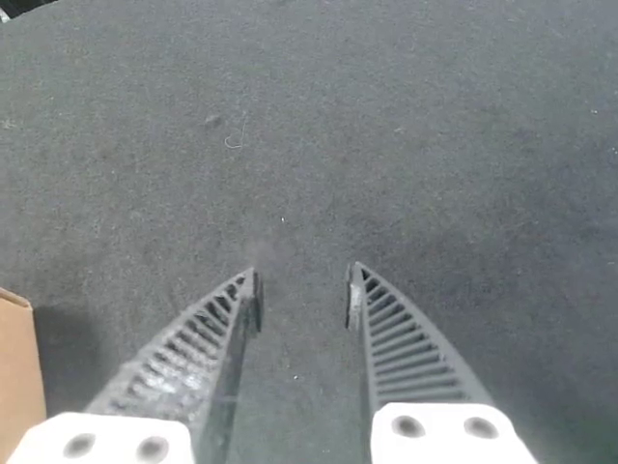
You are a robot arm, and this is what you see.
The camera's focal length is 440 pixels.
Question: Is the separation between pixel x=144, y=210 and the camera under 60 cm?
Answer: yes

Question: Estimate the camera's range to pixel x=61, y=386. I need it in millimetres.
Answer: 206 mm, roughly.

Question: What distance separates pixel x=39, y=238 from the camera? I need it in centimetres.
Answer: Around 24.7 cm.

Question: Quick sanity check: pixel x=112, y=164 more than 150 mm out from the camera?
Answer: yes

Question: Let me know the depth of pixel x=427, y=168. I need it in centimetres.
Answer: About 22.7 cm.

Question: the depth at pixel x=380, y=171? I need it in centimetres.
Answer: About 23.1 cm from the camera.

